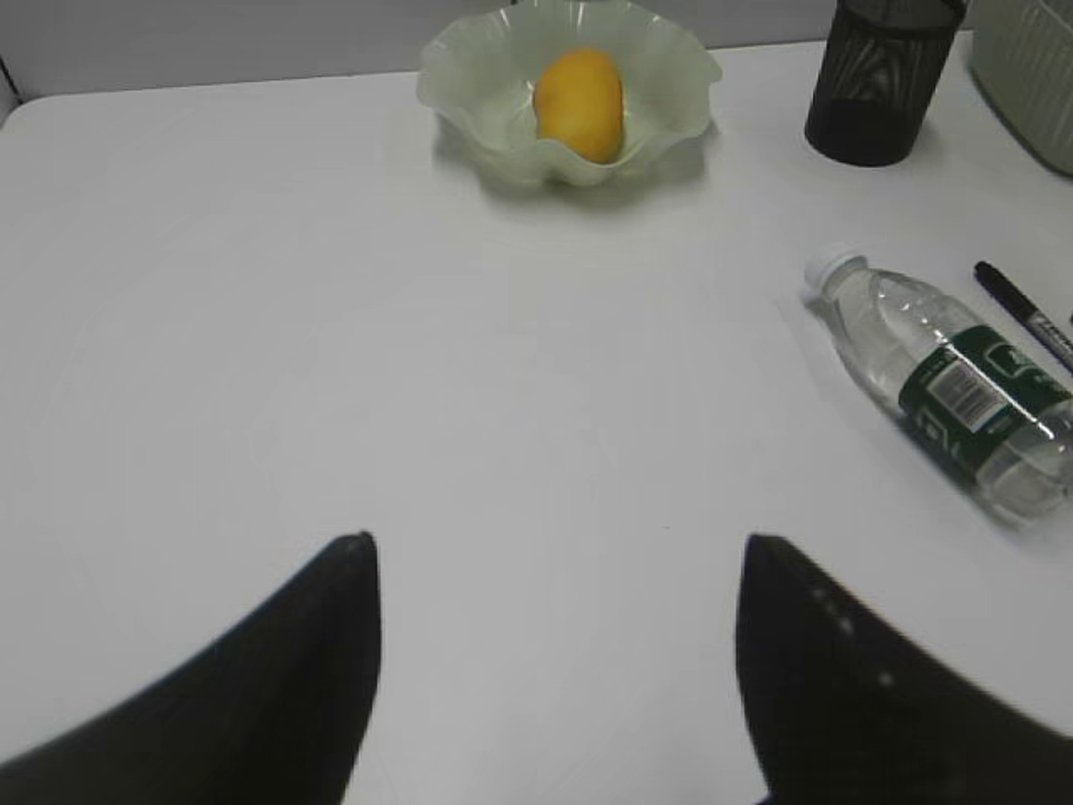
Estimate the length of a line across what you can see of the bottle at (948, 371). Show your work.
Physical span ≈ 6.7 cm
Opposite edges: (899, 423), (992, 326)
Span in the image = √((992 - 899)² + (423 - 326)²) = 134 px
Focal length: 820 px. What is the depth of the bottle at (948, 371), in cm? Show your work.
Distance = focal length · physical span / span in the image = 820 · 6.7 / 134 = 41.0 cm
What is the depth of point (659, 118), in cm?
61.5
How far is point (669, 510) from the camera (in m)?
0.400
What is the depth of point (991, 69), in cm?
64.8
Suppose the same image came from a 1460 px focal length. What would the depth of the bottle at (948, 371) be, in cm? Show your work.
Distance = focal length · physical span / span in the image = 1460 · 6.7 / 134 = 73.0 cm
